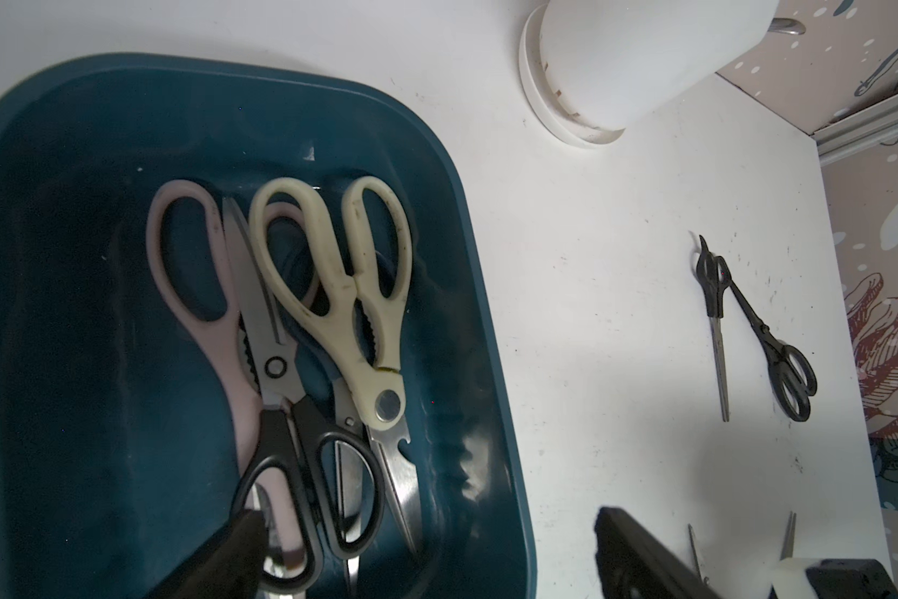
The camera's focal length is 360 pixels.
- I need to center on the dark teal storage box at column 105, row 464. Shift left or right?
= left
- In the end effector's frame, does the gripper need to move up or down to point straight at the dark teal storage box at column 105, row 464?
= down
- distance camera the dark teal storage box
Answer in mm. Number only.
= 143
